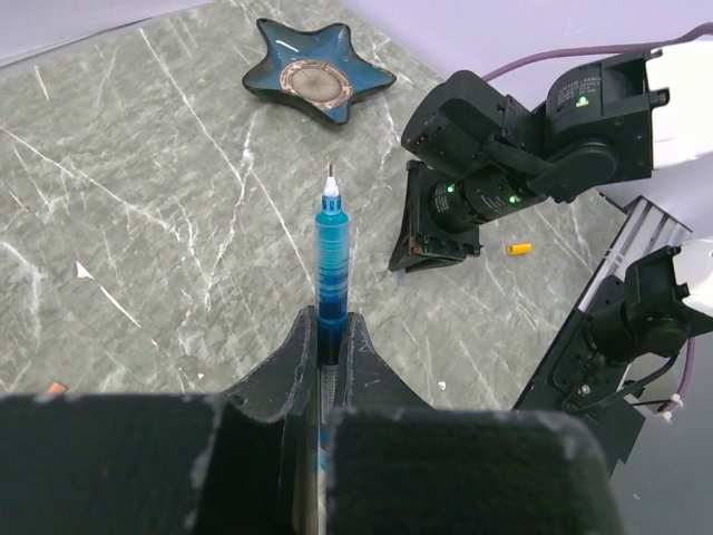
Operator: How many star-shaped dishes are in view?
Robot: One
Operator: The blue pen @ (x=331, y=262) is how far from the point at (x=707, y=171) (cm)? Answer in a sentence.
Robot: The segment joining the point at (x=707, y=171) and the blue pen @ (x=331, y=262) has a length of 71.8 cm.
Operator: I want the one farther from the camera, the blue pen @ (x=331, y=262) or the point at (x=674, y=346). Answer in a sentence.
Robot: Of the blue pen @ (x=331, y=262) and the point at (x=674, y=346), the more remote from the camera is the point at (x=674, y=346).
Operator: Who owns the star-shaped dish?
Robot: Can't tell from the photo
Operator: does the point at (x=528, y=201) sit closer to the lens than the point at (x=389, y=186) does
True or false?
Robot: True
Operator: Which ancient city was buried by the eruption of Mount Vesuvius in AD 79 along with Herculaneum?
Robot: The Roman city of Pompeii was buried in that eruption.
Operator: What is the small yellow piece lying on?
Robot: The grey marble-patterned surface
